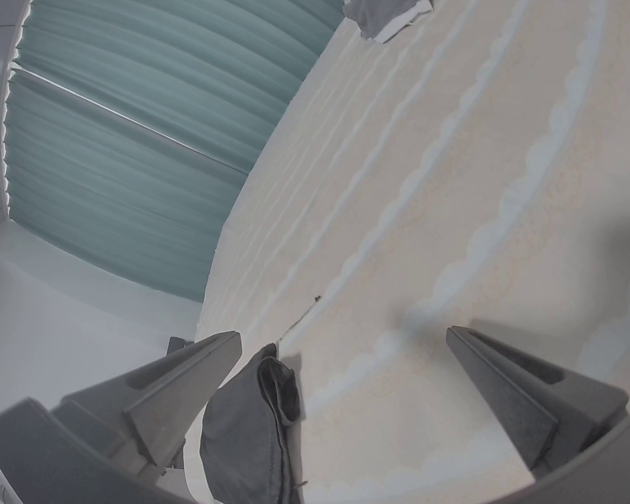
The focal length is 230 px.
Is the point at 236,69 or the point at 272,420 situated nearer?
the point at 272,420

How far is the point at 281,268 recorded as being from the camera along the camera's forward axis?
0.326m

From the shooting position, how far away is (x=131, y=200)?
5.169 feet

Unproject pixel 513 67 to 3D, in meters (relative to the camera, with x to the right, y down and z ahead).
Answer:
(0.137, -0.125, 0.089)

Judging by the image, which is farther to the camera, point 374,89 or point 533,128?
point 374,89

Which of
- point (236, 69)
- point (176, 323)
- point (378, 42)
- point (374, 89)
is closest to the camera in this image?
point (374, 89)

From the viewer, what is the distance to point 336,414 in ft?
0.500

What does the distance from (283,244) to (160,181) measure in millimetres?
1738

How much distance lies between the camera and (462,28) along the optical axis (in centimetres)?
13.4

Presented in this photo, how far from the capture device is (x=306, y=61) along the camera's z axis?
3.879 ft

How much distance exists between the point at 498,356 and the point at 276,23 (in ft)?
5.742

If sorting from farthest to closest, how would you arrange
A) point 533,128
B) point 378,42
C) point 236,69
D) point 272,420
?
point 236,69 → point 378,42 → point 272,420 → point 533,128

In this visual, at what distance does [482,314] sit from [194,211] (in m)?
2.027

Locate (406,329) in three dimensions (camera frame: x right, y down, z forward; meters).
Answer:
(0.054, 0.048, 0.128)

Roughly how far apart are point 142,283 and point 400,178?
275.6cm

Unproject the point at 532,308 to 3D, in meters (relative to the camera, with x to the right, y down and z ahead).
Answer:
(0.092, 0.028, 0.072)

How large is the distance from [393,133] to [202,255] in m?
2.201

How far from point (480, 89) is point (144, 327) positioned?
105.36 inches

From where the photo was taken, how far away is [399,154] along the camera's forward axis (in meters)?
0.178

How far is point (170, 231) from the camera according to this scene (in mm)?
1830

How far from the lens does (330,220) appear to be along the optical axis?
247mm

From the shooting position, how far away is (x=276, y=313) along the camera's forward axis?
0.294 metres
